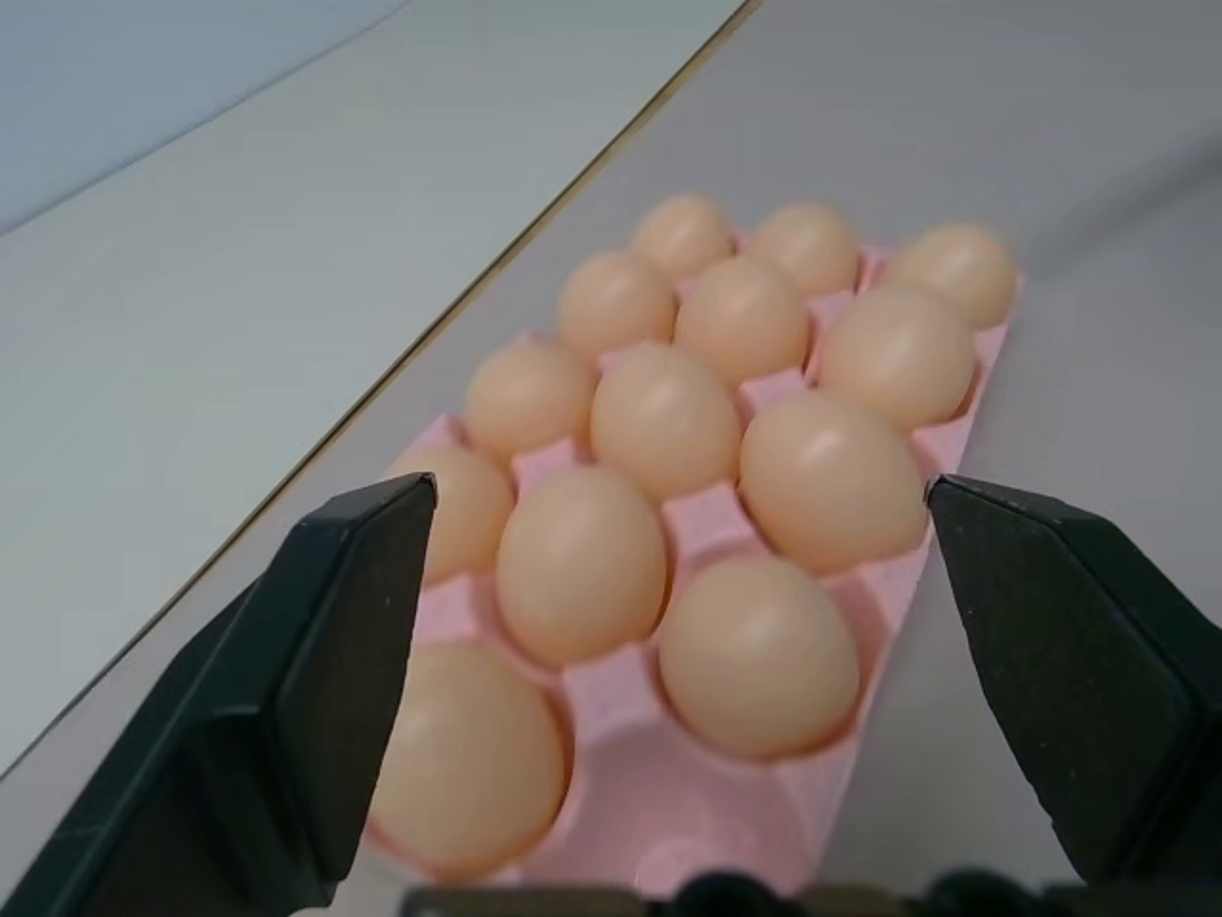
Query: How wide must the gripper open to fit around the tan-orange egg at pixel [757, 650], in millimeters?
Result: roughly 36 mm
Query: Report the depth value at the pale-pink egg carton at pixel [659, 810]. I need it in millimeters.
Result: Looks like 135 mm.
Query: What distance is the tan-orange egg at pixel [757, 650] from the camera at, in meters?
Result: The tan-orange egg at pixel [757, 650] sits about 0.133 m away.
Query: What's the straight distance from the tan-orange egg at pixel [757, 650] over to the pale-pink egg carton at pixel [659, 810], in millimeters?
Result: That's roughly 34 mm.
